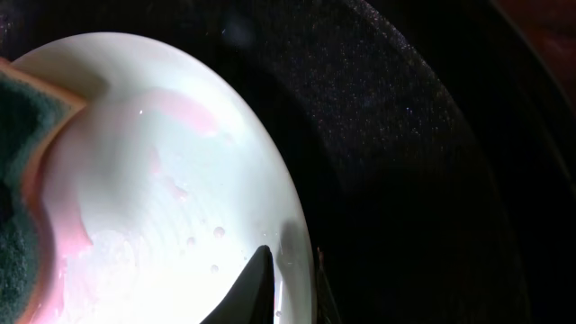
The in-plane displacement between the gripper axis and the green sponge near x=32, y=112 amounts to 0.103 m to the left and 0.040 m up.
Along the gripper's pointing direction, the green sponge near x=32, y=112 lies ahead of the fingertips by 0.043 m.
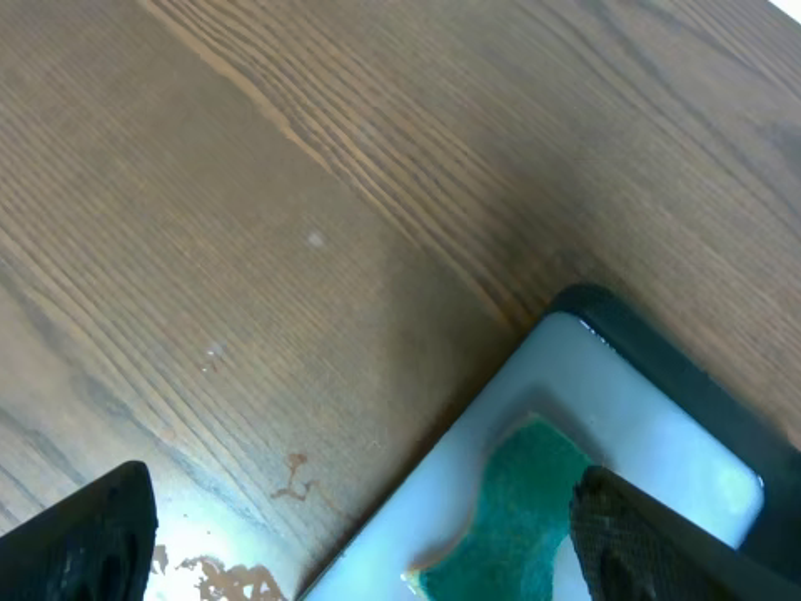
The in-plane displacement between the gripper axis and the green sponge near x=496, y=566 amounts to 0.073 m to the right and 0.189 m down.
Along the gripper's pointing direction, the green sponge near x=496, y=566 lies ahead of the fingertips by 0.132 m.
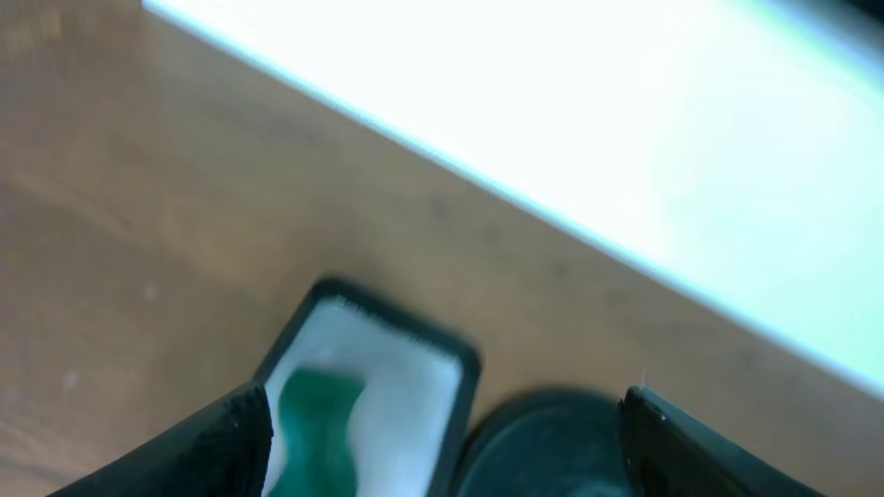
Along the gripper's pointing direction, the green sponge near x=321, y=394 lies ahead of the fingertips by 0.222 m.
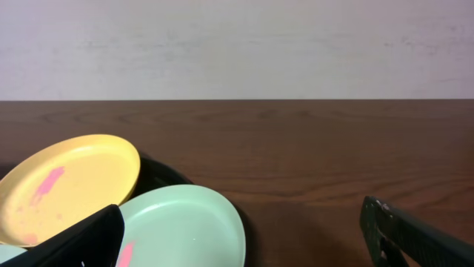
Along the gripper's pointing direction, the pale mint plate near x=185, y=233 lies ahead of the fingertips by 0.122 m.
